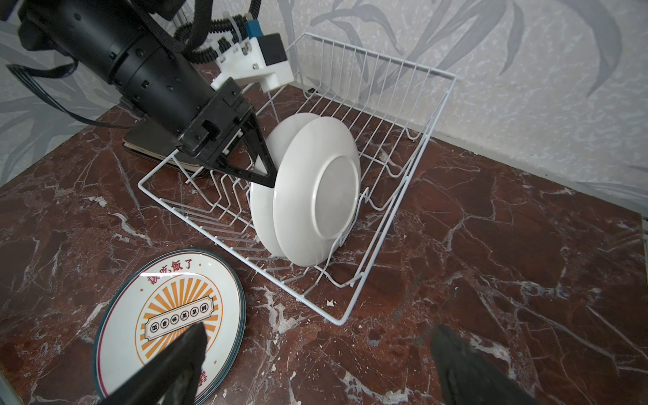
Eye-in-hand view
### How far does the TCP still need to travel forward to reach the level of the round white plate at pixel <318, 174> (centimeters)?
19.6 centimeters

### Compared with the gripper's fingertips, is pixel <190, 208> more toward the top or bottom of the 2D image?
top

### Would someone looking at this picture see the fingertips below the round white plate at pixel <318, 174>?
yes

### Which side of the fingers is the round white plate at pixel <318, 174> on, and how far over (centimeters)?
right by 0.6 centimeters

